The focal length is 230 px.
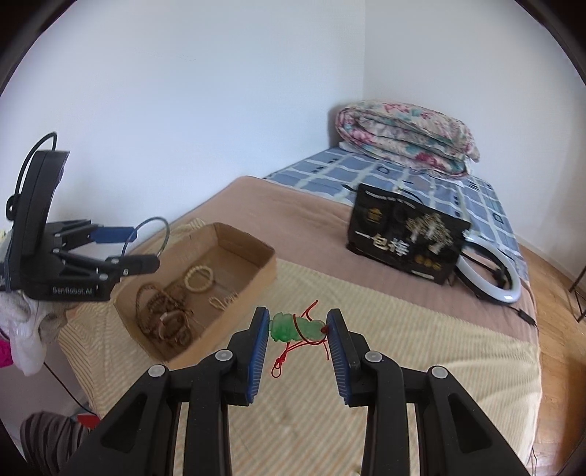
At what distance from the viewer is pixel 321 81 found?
82.3cm

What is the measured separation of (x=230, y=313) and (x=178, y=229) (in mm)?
326

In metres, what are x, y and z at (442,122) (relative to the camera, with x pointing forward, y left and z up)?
(0.730, -0.673, 0.601)

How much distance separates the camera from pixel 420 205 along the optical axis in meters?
0.350

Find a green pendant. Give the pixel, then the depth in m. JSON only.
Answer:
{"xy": [295, 325], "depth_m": 0.121}

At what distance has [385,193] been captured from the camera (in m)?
0.380

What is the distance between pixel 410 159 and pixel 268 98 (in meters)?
0.731

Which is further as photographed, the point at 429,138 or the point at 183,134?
the point at 429,138

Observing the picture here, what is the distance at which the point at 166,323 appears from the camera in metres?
0.310

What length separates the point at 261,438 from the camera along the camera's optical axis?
0.207 metres

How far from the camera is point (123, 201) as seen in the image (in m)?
0.412

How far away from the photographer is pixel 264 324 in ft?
0.348

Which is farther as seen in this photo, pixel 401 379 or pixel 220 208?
pixel 220 208

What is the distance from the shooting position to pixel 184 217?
560mm

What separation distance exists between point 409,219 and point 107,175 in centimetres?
63.7

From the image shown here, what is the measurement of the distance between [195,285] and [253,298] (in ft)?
0.397

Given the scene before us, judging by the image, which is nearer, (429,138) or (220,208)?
(220,208)

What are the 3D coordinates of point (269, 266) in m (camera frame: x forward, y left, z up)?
(0.359, 0.040, -0.020)
